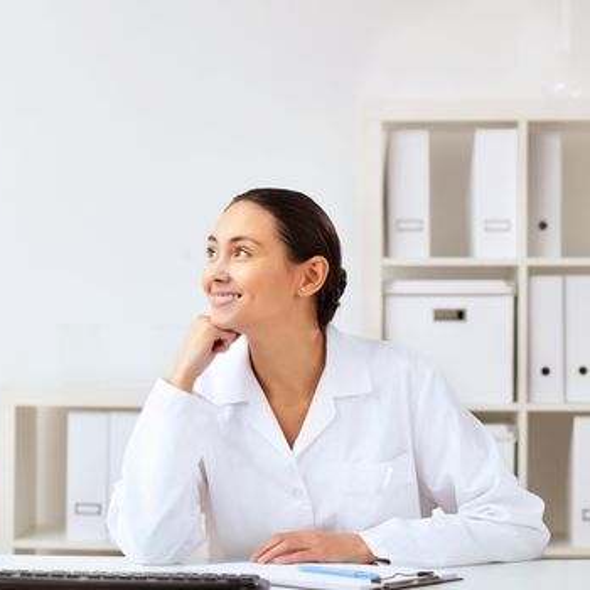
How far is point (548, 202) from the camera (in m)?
3.201
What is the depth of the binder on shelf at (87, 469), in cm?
327.9
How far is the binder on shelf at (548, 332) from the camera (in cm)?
315.6
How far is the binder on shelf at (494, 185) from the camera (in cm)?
316.0
